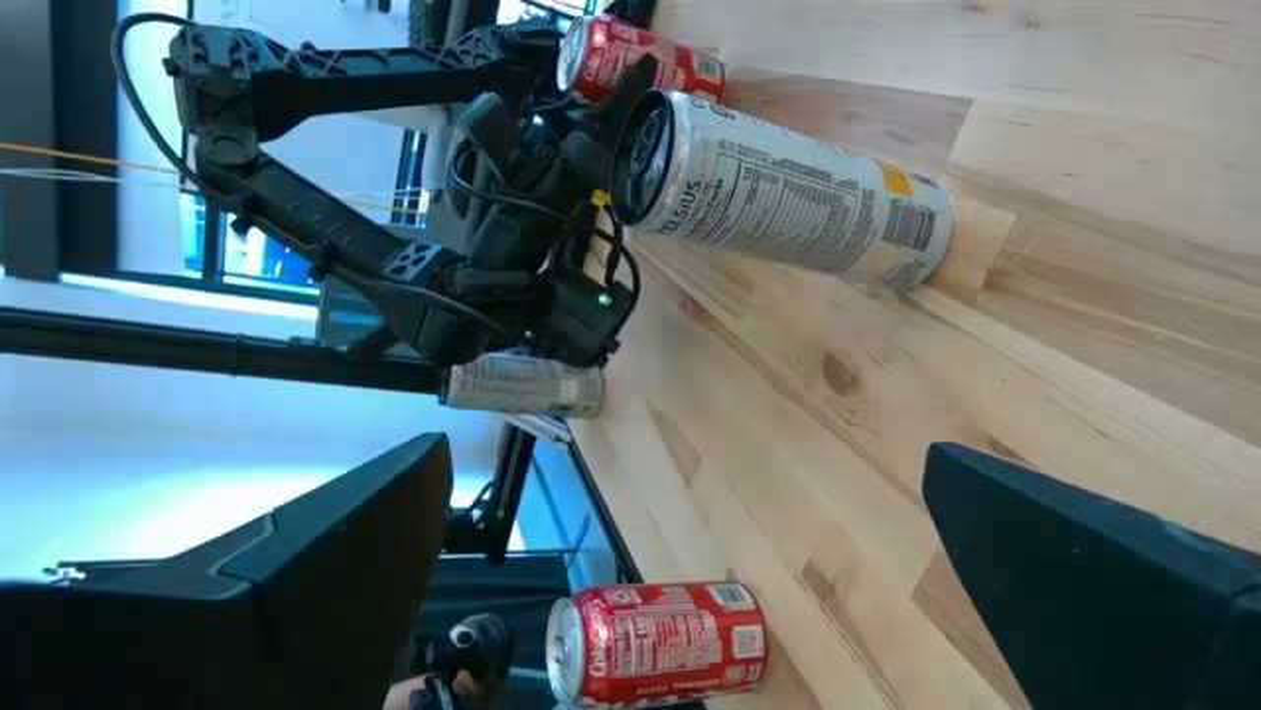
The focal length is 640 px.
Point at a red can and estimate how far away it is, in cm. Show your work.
Position in the image: (655, 643)
Opposite edges: (546, 648), (765, 642)
Apparent span = √((765 − 546)² + (648 − 642)²) = 219 px
Real span ≈ 12.9 cm
Depth = focal length × real span ÷ apparent span = 640 × 12.9 ÷ 219 = 37.7 cm
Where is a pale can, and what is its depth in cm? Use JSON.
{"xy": [730, 184], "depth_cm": 24.9}
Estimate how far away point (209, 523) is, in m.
2.88
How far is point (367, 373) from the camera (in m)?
0.76
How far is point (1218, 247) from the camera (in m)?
0.21
